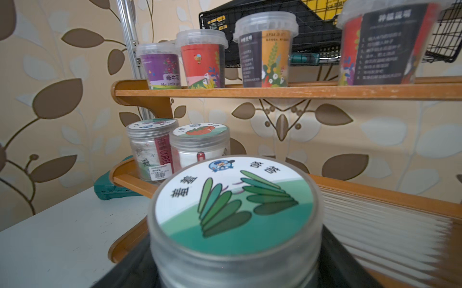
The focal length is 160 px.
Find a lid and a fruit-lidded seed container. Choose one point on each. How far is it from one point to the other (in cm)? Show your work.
Lid: pixel (273, 20), depth ≈ 15.1 cm
Fruit-lidded seed container: pixel (234, 213), depth ≈ 6.8 cm
Difference in the image plane ≈ 13.9 cm
Depth difference = 15.1 - 6.8 = 8.3 cm
Total distance = √(difference in the image plane² + depth difference²) = √(13.9² + 8.3²) = 16.2 cm
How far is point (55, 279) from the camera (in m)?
0.292
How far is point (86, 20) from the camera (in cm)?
52.6
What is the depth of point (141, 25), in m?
0.613
